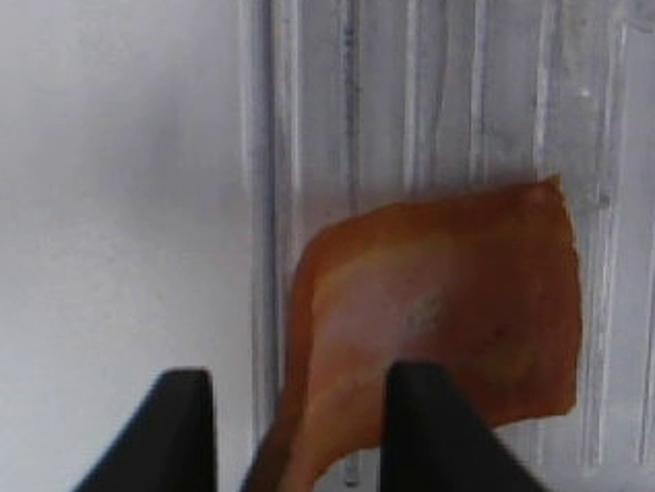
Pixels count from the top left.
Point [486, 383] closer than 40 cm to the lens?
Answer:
Yes
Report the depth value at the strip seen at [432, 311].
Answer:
17.5 cm
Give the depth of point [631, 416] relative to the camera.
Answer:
19.0 cm
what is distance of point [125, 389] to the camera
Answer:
17.9 cm
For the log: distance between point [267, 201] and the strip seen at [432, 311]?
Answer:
3.4 cm
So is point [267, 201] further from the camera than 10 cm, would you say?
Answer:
Yes
